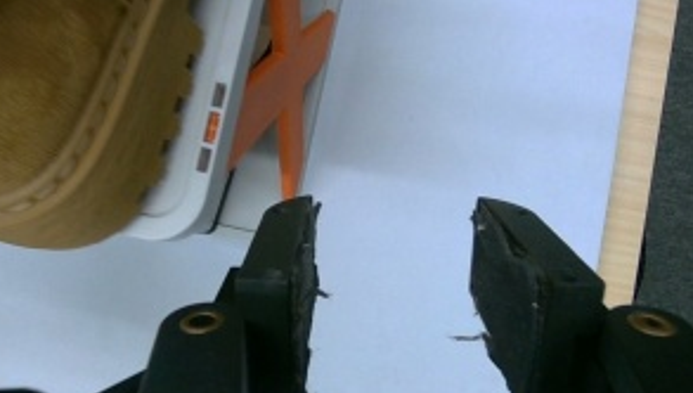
Q: How much distance separates the camera from the boot at (15, 100)?
1. 0.08 meters 2. 0.28 meters 3. 0.15 meters
A: 3. 0.15 meters
Q: closest to cam between the point at (135, 126) and the point at (429, 278)?
1. the point at (135, 126) 2. the point at (429, 278)
A: 1. the point at (135, 126)
Q: Say the depth of the point at (403, 8).
1. 0.69 meters 2. 0.38 meters
A: 2. 0.38 meters
